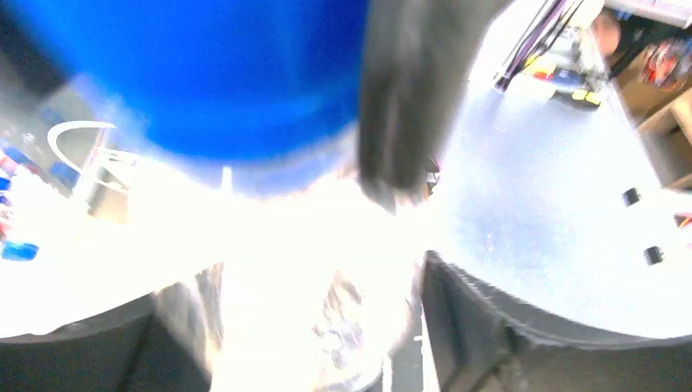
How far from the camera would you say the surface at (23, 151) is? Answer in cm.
around 30.2 cm
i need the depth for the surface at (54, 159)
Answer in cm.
around 30.7 cm
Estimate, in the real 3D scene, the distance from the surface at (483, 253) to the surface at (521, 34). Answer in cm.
around 41.9 cm
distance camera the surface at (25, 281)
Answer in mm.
around 410 mm
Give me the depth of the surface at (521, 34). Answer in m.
around 0.648 m
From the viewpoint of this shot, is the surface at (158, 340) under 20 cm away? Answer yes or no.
yes
